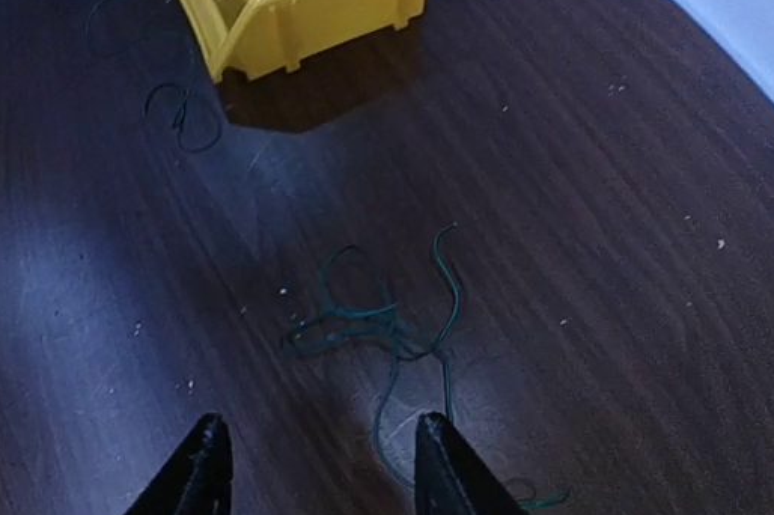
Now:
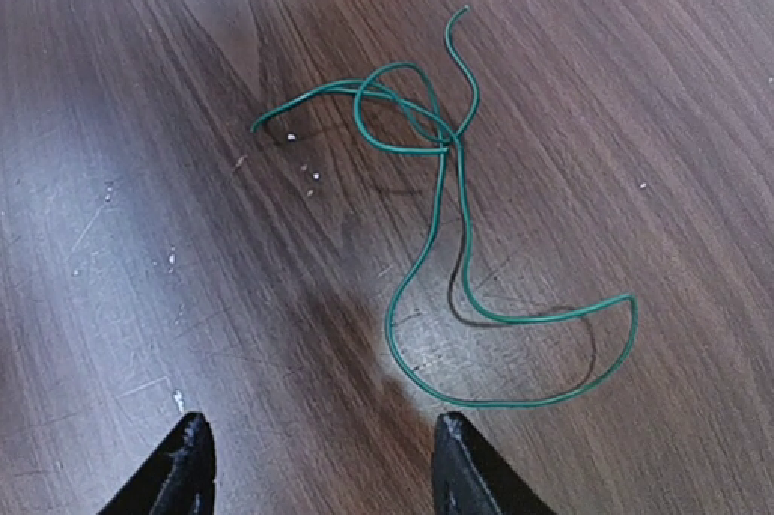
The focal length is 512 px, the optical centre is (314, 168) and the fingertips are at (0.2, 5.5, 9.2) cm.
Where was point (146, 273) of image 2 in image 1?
[170, 394]
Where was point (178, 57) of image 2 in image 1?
[190, 218]
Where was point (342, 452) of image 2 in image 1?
out of view
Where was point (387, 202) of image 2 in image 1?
[357, 345]
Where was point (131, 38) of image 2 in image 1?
[151, 197]
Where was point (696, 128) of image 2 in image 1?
[613, 271]
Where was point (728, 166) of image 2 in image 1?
[640, 300]
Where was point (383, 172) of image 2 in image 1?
[354, 322]
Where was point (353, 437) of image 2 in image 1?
out of view
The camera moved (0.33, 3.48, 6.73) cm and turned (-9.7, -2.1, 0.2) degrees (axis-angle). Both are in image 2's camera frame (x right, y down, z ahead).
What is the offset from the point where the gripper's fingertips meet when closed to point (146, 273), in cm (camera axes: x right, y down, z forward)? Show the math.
In image 1: (170, 394)
Lens distortion: too large to triangulate
Depth by eye ≈ 21.4 cm
Right of the camera ≈ -7.4 cm
Down from the camera ≈ 4.6 cm
Offset = (right, down, depth) - fingertips = (-7.4, 4.6, 21.4) - (0.2, 5.5, 9.2) = (-7.6, -0.9, 12.2) cm
Is that point where the fingertips would close? no
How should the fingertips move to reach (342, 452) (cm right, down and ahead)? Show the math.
In image 1: out of view, so can't triangulate
Depth by eye ≈ 17.8 cm
Right of the camera ≈ 1.1 cm
Down from the camera ≈ 11.1 cm
Offset = (right, down, depth) - fingertips = (1.1, 11.1, 17.8) - (0.2, 5.5, 9.2) = (0.9, 5.6, 8.6) cm
Is that point where the fingertips would close? no
